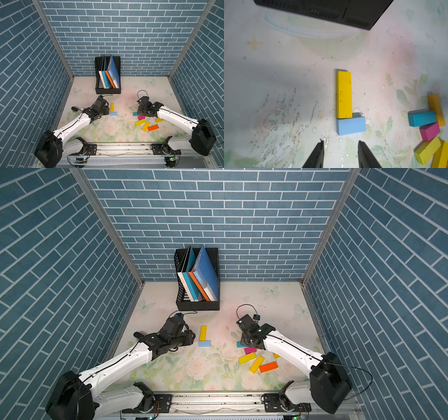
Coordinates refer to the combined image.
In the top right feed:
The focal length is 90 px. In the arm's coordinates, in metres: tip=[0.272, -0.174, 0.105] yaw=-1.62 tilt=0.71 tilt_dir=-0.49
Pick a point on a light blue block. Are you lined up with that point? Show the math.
Light blue block: pixel (351, 126)
Going straight down, the gripper lands at: (324, 123)
Offset right in the picture ~ 0.050 m
Offset up in the picture ~ -0.005 m
Picture right, in the arm's axes = (cos(yaw), sin(yaw)) = (cos(-1.62), sin(-1.62)) = (-0.049, -0.999)
Picture up, in the arm's axes = (-sin(yaw), cos(yaw)) = (0.999, -0.049)
Move = offset right * picture right + offset up * picture up = 0.050 * (-0.049, -0.999) + (-0.005) * (0.999, -0.049) = (-0.007, -0.050) m
Target = tip + move = (0.272, -0.174) + (-0.007, -0.050) = (0.265, -0.224) m
Distance to move = sqrt((-0.007)**2 + (-0.050)**2) = 0.050 m
Lined up (within 0.02 m)? 0.050 >= 0.02, so no
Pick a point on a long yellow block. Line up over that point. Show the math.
Long yellow block: pixel (344, 94)
Going straight down, the gripper lands at: (324, 123)
Offset right in the picture ~ 0.035 m
Offset up in the picture ~ 0.054 m
Picture right, in the arm's axes = (cos(yaw), sin(yaw)) = (cos(-1.62), sin(-1.62)) = (-0.049, -0.999)
Picture up, in the arm's axes = (-sin(yaw), cos(yaw)) = (0.999, -0.049)
Move = offset right * picture right + offset up * picture up = 0.035 * (-0.049, -0.999) + 0.054 * (0.999, -0.049) = (0.052, -0.038) m
Target = tip + move = (0.272, -0.174) + (0.052, -0.038) = (0.324, -0.212) m
Distance to move = sqrt(0.052**2 + (-0.038)**2) = 0.064 m
Lined up to begin with (within 0.02 m)? 0.064 >= 0.02, so no
